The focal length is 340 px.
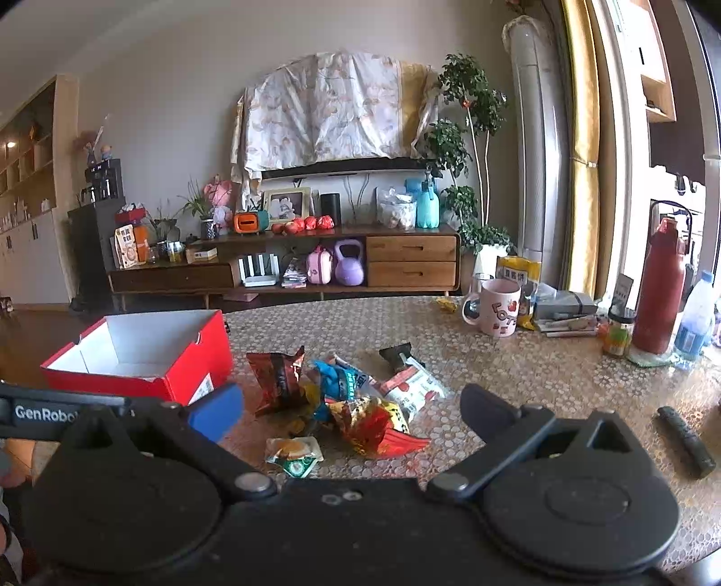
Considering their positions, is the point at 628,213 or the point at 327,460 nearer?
the point at 327,460

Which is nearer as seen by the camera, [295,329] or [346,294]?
[295,329]

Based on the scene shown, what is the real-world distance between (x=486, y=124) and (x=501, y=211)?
1.728ft

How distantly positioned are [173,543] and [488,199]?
2032 millimetres

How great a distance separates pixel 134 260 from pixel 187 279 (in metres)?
0.61

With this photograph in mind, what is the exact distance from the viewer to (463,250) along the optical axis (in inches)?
68.71

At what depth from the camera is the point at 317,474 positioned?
1.105ft

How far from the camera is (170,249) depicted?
2069 millimetres

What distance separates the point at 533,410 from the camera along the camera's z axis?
0.08 metres

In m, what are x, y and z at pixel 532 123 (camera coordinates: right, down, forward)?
(0.954, -0.978, 1.411)

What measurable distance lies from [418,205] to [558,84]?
1103 mm

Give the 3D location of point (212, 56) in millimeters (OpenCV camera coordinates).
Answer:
(-1008, -1794, 1742)

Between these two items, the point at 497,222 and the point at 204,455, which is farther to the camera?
the point at 497,222

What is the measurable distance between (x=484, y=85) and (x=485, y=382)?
1.68 m

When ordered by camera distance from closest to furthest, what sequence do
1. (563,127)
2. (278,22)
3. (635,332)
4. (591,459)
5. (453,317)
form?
1. (591,459)
2. (635,332)
3. (453,317)
4. (563,127)
5. (278,22)

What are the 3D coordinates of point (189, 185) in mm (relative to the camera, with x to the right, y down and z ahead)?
(-1194, -887, 2119)

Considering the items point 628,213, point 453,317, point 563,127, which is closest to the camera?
point 453,317

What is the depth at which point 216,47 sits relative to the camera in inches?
67.49

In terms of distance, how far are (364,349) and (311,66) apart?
190.4 cm

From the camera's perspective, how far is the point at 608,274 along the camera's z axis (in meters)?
1.38

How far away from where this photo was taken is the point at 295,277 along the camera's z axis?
1964 mm

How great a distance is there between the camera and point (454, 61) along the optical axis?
54.50 inches

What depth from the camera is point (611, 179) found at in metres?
1.23
